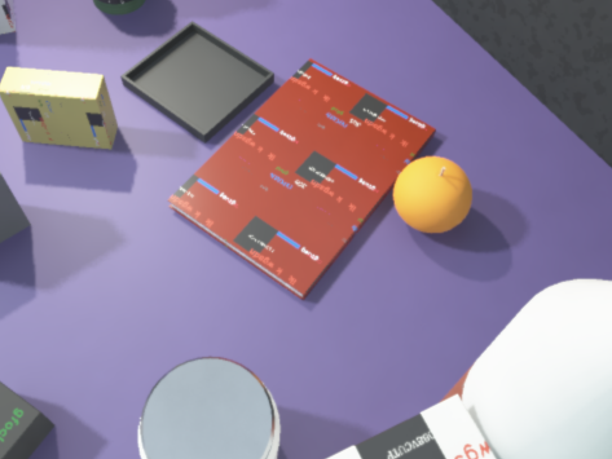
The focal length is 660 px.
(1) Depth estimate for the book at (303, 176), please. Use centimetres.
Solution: 59.8 centimetres
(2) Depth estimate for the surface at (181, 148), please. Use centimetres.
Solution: 61.9 centimetres
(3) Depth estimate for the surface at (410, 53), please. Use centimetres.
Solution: 69.8 centimetres
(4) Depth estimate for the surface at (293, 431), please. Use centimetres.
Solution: 49.9 centimetres
